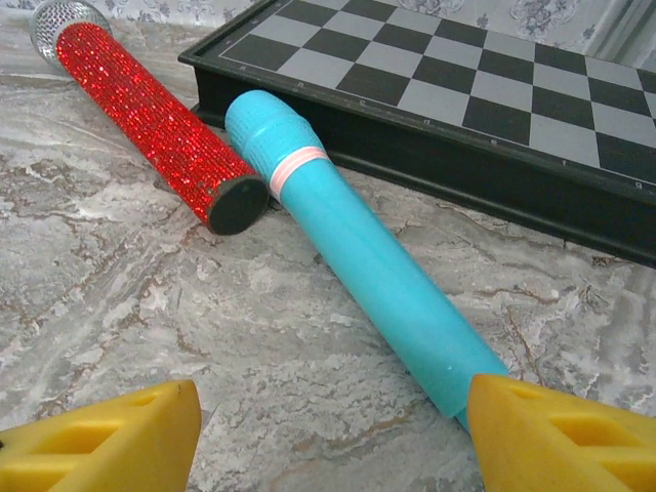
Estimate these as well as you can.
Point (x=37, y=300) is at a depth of 18.4cm.
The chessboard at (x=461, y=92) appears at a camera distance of 25.9cm.
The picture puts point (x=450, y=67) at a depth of 28.1cm.
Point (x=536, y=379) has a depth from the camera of 18.2cm.
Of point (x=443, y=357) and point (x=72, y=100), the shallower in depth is point (x=443, y=357).
